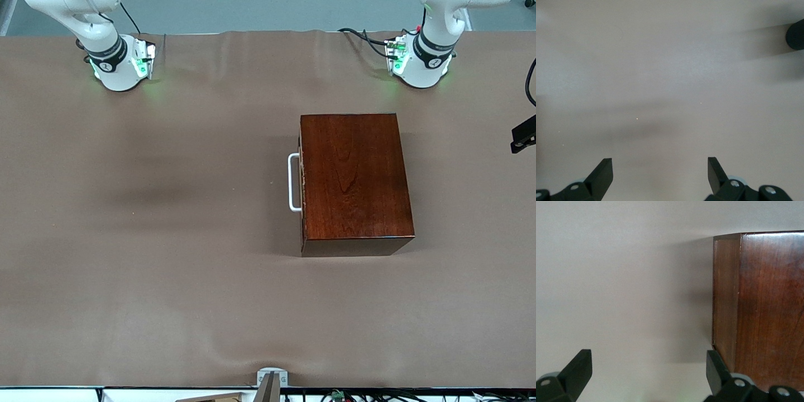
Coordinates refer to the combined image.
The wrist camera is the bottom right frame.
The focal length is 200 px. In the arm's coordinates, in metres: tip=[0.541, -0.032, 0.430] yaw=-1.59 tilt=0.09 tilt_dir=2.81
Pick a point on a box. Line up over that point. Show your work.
Box: pixel (770, 310)
Going straight down, the gripper lands at: (661, 281)
Offset right in the image ≈ 0.222 m
Offset up in the image ≈ -0.031 m
Image right, in the arm's axes = (cos(yaw), sin(yaw)) = (cos(-1.59), sin(-1.59)) = (-0.019, -1.000)
Image up, in the arm's axes = (-sin(yaw), cos(yaw)) = (1.000, -0.019)
Move = offset right × image right + offset up × image up = 0.222 × (-0.019, -1.000) + (-0.031) × (1.000, -0.019) = (-0.035, -0.221) m
New position = tip + move = (0.541, -0.032) + (-0.035, -0.221) = (0.506, -0.253) m
Length of the move = √((-0.035)² + (-0.221)²) = 0.224 m
Lined up before the move (within 0.02 m)? 0.224 ≥ 0.02, so no
